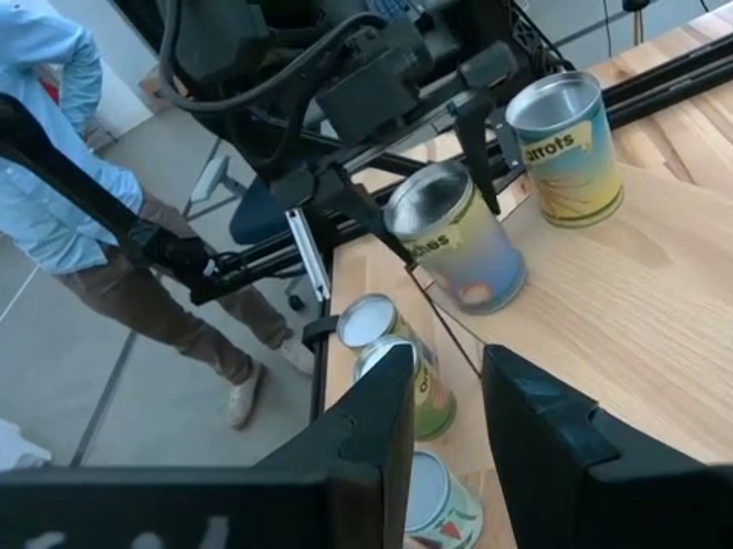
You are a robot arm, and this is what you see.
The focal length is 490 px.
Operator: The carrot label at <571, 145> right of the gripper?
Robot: yes
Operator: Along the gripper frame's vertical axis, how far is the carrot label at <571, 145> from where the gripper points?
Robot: 0.023 m up
